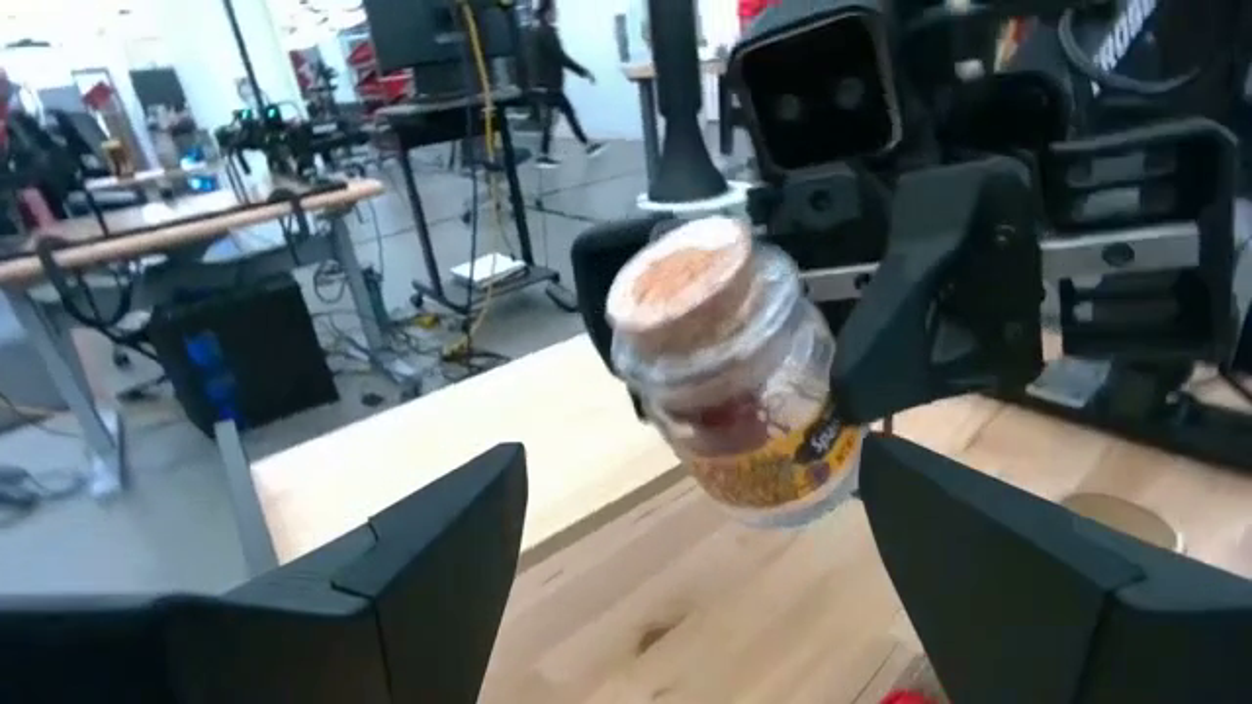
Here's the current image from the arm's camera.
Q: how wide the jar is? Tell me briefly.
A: About 0.040m, judging by the image.
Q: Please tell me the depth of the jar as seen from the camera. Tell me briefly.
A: The camera is 0.113m from the jar.
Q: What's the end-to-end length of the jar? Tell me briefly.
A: I'd say 0.067m.
